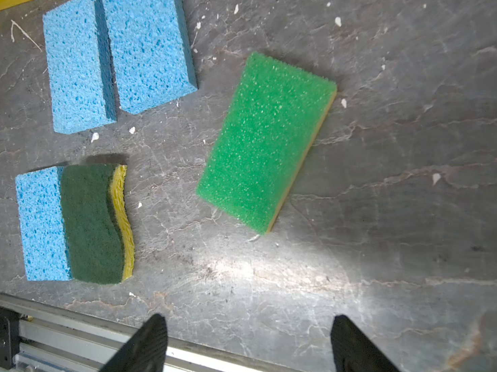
Question: What's the bright-green sponge's width? Roughly is fine. Say it as you would aloud.
Answer: seven centimetres

Question: What's the z-distance of the bright-green sponge from the camera? Roughly is fine. Say it as you would aloud.
Answer: seventeen centimetres

